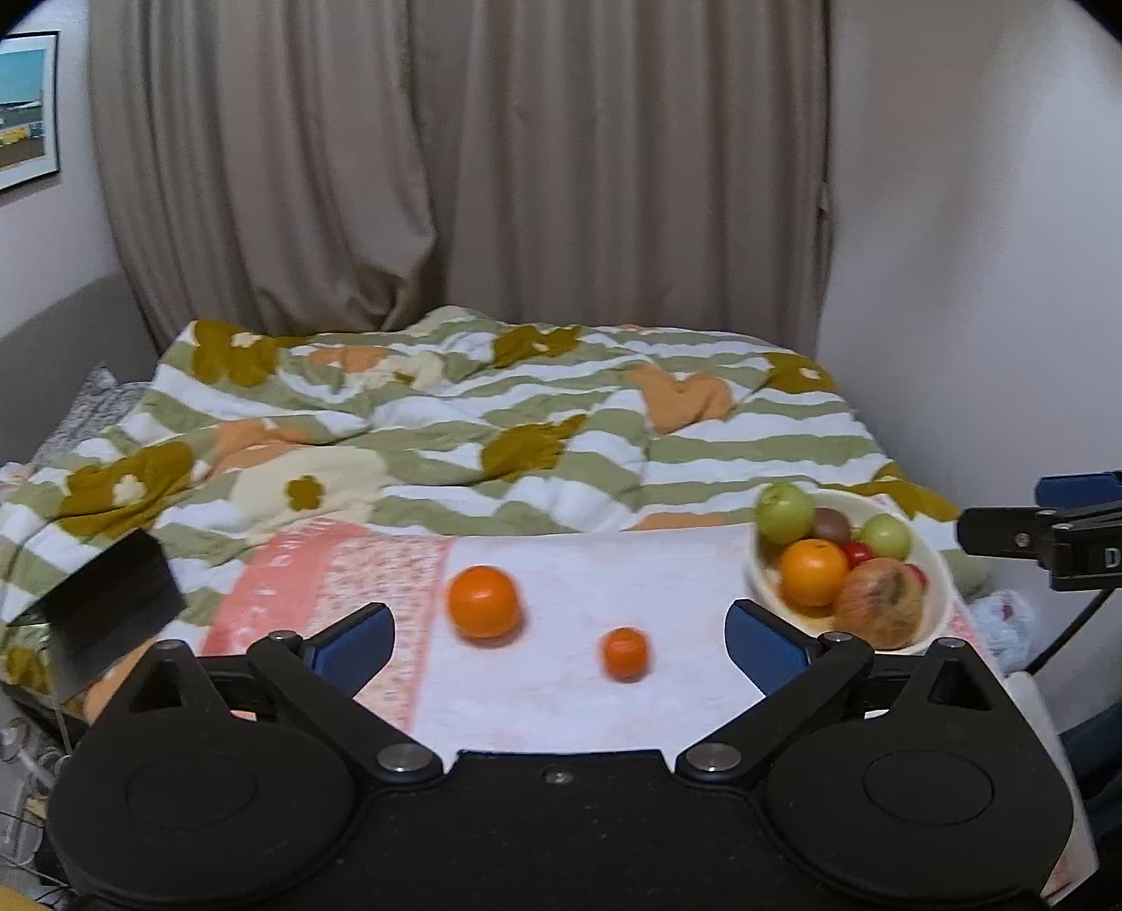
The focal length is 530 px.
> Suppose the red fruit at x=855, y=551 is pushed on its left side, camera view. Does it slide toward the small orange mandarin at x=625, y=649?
No
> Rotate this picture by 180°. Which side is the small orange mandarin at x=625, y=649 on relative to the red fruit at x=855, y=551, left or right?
Right
